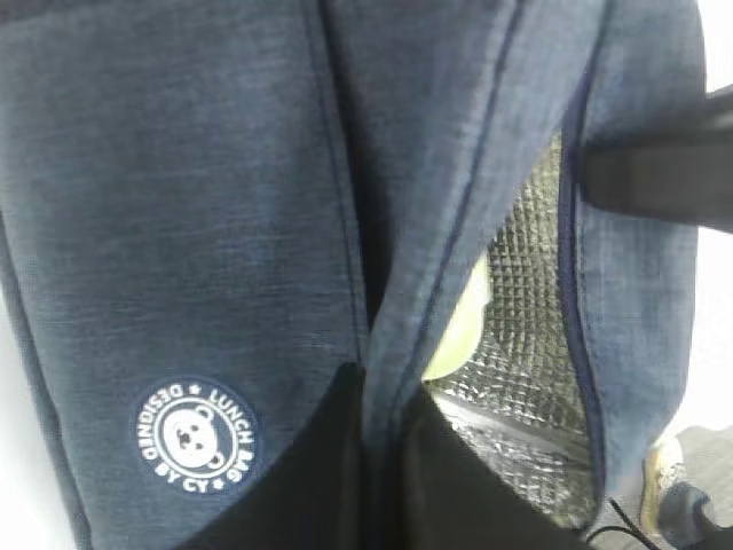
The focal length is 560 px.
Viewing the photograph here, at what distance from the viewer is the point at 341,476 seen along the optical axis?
77 millimetres

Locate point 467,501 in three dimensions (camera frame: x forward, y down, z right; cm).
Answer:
(7.1, 3.1, 1.3)

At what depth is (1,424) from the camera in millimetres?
238

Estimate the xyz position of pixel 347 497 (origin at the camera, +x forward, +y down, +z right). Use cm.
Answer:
(7.2, 3.1, -0.2)

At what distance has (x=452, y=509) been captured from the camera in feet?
0.226

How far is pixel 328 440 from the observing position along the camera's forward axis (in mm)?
86

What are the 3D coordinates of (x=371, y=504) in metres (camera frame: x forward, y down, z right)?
(0.096, 0.042, 0.001)

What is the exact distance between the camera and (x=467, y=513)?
68 millimetres

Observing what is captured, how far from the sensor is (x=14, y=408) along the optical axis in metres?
0.240

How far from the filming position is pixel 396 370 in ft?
0.330

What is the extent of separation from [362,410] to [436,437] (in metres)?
0.014

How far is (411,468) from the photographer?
3.13 inches

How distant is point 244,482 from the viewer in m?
0.148
